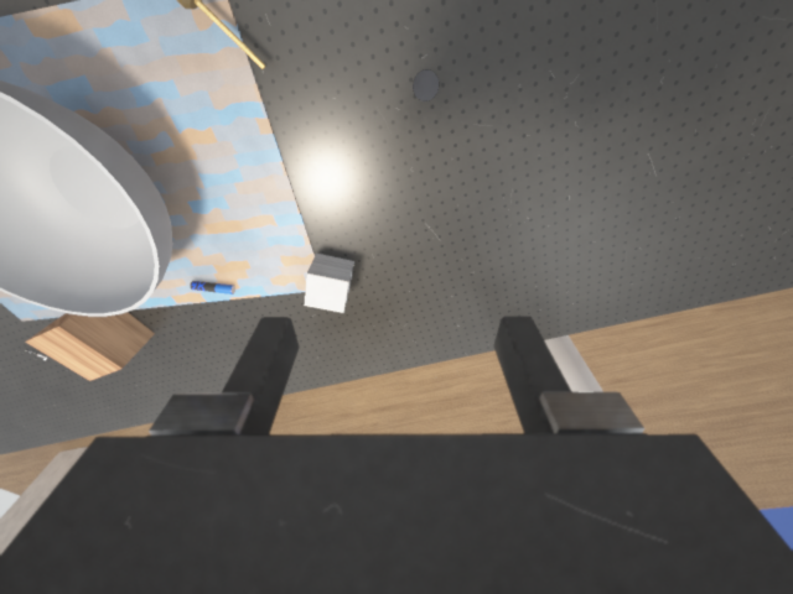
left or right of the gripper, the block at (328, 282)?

Left

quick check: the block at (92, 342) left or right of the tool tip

Left

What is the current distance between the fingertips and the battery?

28.7 cm

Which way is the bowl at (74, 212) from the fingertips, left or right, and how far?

30.2 cm to the left

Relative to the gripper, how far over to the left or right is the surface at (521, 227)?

12.2 cm to the right

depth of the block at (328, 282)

28.6 cm

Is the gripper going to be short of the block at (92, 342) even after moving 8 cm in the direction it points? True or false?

True

